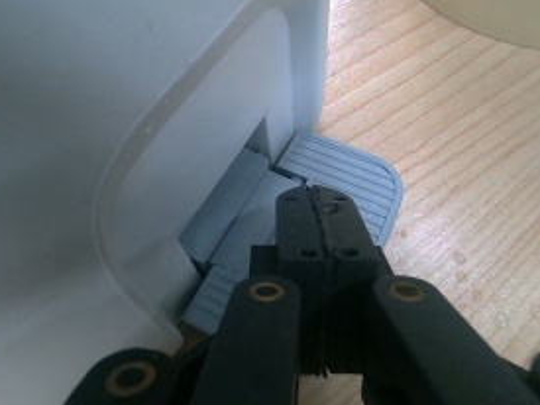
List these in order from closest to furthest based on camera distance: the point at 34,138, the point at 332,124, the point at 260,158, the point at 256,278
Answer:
the point at 34,138 → the point at 256,278 → the point at 260,158 → the point at 332,124

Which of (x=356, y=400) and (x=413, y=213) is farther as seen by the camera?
(x=413, y=213)

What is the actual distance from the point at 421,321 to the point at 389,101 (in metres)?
0.109

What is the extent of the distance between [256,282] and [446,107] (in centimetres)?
11.2

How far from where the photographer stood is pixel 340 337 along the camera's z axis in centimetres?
7.9

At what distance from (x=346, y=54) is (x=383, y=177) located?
66mm

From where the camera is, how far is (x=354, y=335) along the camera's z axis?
0.259ft

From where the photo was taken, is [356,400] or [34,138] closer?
[34,138]

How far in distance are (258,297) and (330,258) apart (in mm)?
17

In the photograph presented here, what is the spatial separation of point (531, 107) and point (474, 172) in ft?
0.121

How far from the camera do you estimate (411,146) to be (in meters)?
0.143

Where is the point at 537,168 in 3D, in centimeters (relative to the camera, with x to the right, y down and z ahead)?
(8.5, -1.1, 13.5)

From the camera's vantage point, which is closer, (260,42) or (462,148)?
(260,42)

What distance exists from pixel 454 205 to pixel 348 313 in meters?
0.070

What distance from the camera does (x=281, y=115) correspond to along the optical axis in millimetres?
120

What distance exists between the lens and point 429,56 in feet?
0.544

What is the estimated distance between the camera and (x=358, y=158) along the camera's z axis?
0.133 metres

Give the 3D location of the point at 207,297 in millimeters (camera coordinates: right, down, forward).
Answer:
(-14, 21, 93)

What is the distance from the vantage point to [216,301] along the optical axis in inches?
3.62

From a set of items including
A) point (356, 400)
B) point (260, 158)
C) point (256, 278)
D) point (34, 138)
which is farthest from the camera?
point (260, 158)

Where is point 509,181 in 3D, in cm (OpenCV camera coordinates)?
(7.5, -0.6, 13.3)

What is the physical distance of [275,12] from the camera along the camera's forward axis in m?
0.087

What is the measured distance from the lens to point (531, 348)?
10.7cm
